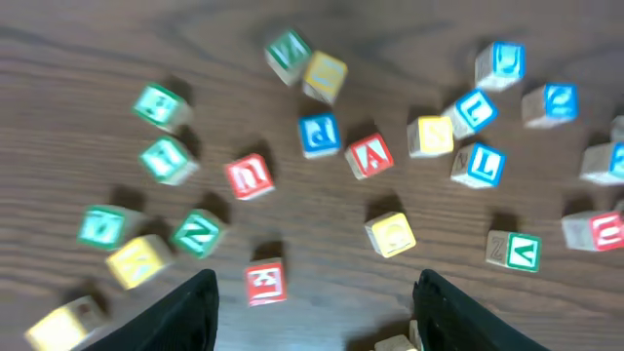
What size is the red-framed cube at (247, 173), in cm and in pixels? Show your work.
True span ≈ 3.3 cm
Endpoints: (241, 159), (257, 196)
Apparent span = √((257 - 241)² + (196 - 159)²) = 40 px
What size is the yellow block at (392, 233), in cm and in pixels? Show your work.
True span ≈ 3.1 cm
Endpoints: (386, 218), (400, 252)
Apparent span = √((400 - 386)² + (252 - 218)²) = 37 px
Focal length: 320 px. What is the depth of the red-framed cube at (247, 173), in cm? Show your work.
Distance = focal length · true span / apparent span = 320 · 3.3 / 40 = 26.4 cm
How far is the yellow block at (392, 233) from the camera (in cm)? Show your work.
Distance = focal length · true span / apparent span = 320 · 3.1 / 37 = 26.8 cm
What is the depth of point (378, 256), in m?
0.292
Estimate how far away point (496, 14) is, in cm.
32.7
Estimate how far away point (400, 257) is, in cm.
29.3
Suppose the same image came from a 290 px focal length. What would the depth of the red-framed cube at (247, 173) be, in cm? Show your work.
Distance = focal length · true span / apparent span = 290 · 3.3 / 40 = 23.9 cm
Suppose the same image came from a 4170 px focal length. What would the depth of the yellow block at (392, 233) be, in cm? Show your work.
Distance = focal length · true span / apparent span = 4170 · 3.1 / 37 = 349.4 cm
